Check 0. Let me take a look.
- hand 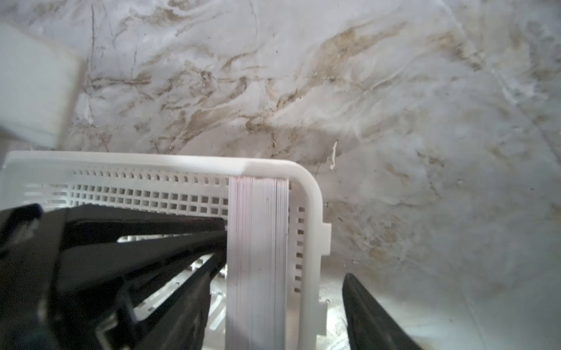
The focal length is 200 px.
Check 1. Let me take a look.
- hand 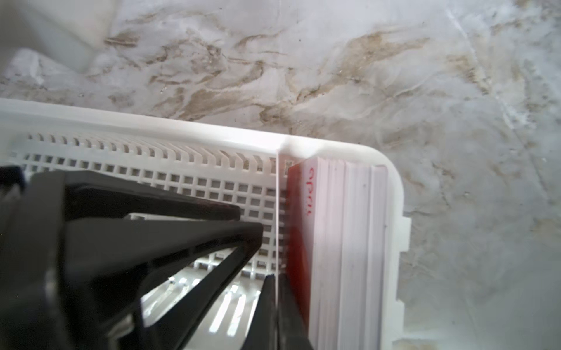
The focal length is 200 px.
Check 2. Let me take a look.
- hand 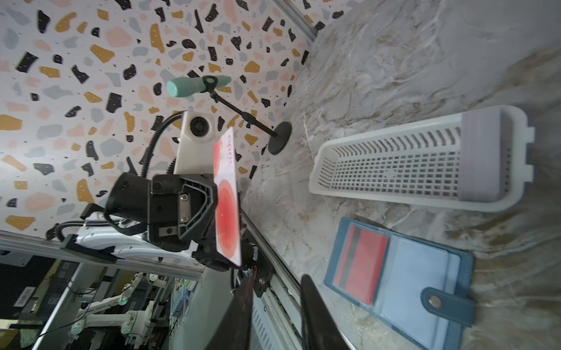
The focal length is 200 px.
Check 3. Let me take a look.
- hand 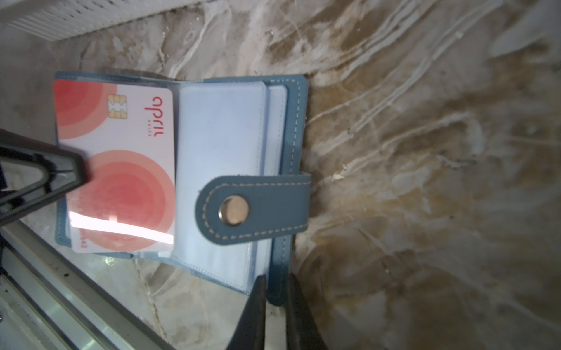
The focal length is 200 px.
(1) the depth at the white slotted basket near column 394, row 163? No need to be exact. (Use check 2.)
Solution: 31 centimetres
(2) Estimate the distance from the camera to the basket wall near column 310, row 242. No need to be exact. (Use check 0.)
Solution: 9 centimetres
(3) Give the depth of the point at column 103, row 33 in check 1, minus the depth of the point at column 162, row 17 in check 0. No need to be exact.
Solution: -4 centimetres
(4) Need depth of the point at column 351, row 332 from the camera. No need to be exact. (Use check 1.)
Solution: 7 centimetres
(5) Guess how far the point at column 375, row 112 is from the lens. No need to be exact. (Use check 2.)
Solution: 38 centimetres
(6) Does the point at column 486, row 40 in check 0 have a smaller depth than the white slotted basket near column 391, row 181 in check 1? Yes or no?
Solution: no
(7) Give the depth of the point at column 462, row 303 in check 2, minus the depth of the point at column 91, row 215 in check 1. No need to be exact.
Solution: 10 centimetres
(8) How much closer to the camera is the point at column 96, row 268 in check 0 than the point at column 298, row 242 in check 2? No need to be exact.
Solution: 34 centimetres
